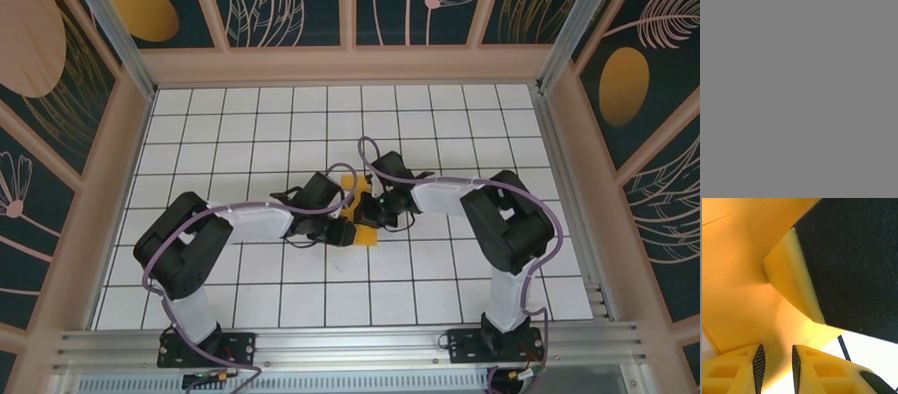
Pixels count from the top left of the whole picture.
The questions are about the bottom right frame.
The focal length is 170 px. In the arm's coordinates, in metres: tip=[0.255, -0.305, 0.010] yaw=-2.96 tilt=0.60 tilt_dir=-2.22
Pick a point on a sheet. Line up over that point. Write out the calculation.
Sheet: at (732, 280)
Where the gripper would land: (774, 350)
Gap right in the image ≈ -0.022 m
Gap up in the image ≈ 0.040 m
Image right, in the arm's axes = (cos(yaw), sin(yaw)) = (cos(-2.96), sin(-2.96)) = (-0.984, -0.181)
Image up, in the arm's axes = (-sin(yaw), cos(yaw)) = (0.181, -0.984)
Move = gap right × image right + gap up × image up = -0.022 × (-0.984, -0.181) + 0.040 × (0.181, -0.984) = (0.029, -0.035) m
Goal = tip + move = (0.255, -0.305) + (0.029, -0.035) = (0.284, -0.340) m
Distance to move = √(0.029² + (-0.035)²) = 0.045 m
Already lined up (within 0.02 m)? 0.045 ≥ 0.02, so no
